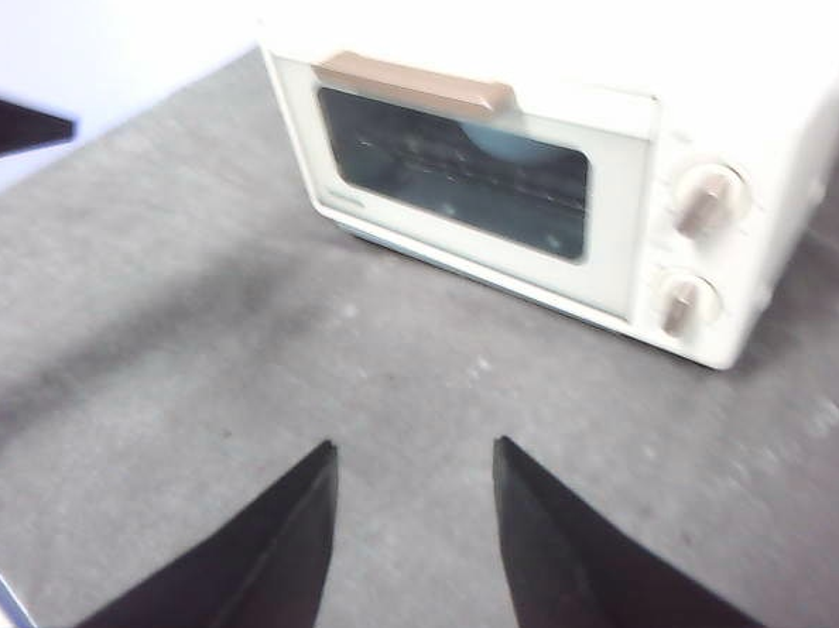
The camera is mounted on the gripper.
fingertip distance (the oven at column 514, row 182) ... 31.6 cm
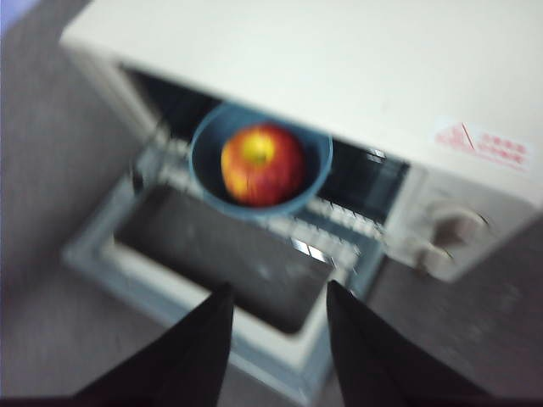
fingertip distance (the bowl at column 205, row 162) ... 22.7 cm
